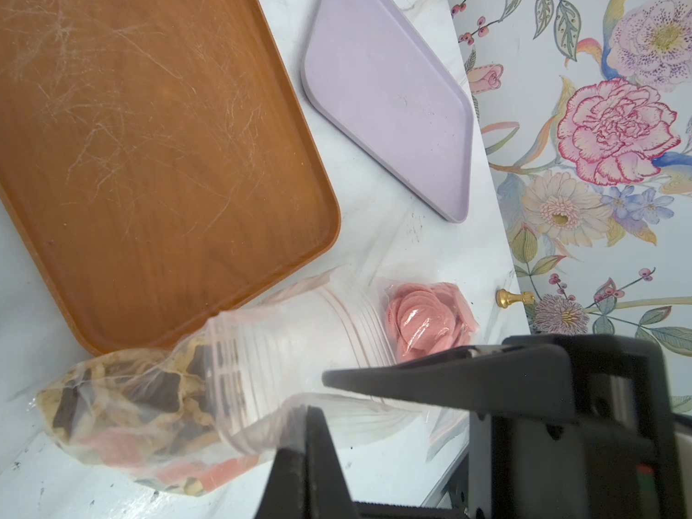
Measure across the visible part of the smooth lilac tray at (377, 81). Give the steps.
Physical span ≈ 31.3 cm
Edges: (318, 8), (468, 199)
Span in the image = √((468 − 318)² + (199 − 8)²) = 243 px
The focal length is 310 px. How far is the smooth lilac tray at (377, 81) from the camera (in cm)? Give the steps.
Distance from the camera = focal length × physical span ÷ span in the image = 310 × 31.3 ÷ 243 = 39.9 cm
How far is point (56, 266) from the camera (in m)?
0.17
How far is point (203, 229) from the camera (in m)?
0.23
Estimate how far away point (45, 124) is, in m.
0.18
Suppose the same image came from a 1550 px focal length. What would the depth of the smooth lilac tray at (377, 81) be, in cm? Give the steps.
Distance from the camera = focal length × physical span ÷ span in the image = 1550 × 31.3 ÷ 243 = 199.7 cm
